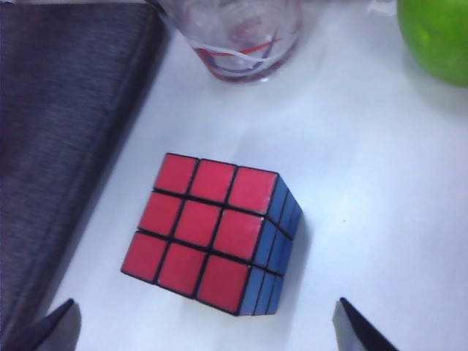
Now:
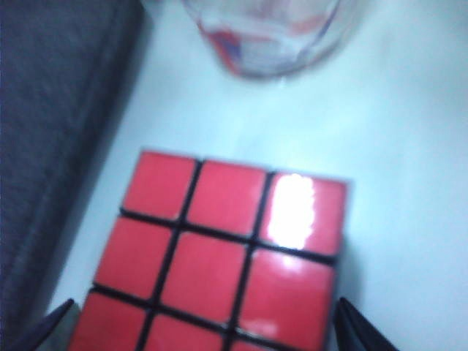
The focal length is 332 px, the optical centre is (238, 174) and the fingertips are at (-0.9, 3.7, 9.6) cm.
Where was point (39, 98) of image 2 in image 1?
[87, 88]
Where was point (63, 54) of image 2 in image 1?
[106, 58]
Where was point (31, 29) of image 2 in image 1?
[85, 39]
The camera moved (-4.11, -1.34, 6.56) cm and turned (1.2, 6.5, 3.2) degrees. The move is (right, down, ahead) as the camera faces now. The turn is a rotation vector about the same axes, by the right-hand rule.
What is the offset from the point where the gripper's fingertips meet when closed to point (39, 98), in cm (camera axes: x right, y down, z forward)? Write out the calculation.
In image 1: (87, 88)
Lens distortion: small
Corrected for the turn = (87, 88) rotated by (-1.2, -6.5, -3.2) degrees = (35, 100)
Disparity in x = 35 - 39 = -4 px, too small to triangulate
Depth ≈ 16.5 cm
Right of the camera = (x - centre x) × depth / focal length = (39 - 238) × 16.5 / 332 = -9.9 cm
Down from the camera = (y - centre y) × depth / focal length = (98 - 174) × 16.5 / 332 = -3.8 cm
From the fingertips = (right, down, depth) - fingertips = (-9.9, -3.8, 16.5) - (-0.9, 3.7, 9.6) = (-9.0, -7.5, 6.9) cm
If I closed now, would that point be between the fingertips? no
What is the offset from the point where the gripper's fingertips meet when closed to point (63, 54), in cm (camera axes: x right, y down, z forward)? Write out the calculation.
In image 1: (106, 58)
Lens distortion: small
Corrected for the turn = (106, 58) rotated by (-1.2, -6.5, -3.2) degrees = (55, 69)
Disparity in y = 69 - 54 = 15 px
Pixels from centre = 69 - 174 = -105 px
Depth = (focal length × move down - pixels from centre × move ahead) / disparity = (332 × (-1.34) - (-105) × 6.56) / 15 = (-444.88 - (-688.8)) / 15 = 243.92 / 15 = 16.3 cm
Right of the camera = (x - centre x) × depth / focal length = (63 - 238) × 16.3 / 332 = -8.6 cm
Down from the camera = (y - centre y) × depth / focal length = (54 - 174) × 16.3 / 332 = -5.9 cm
From the fingertips = (right, down, depth) - fingertips = (-8.6, -5.9, 16.3) - (-0.9, 3.7, 9.6) = (-7.7, -9.6, 6.7) cm
If I closed now, would that point be between the fingertips? no
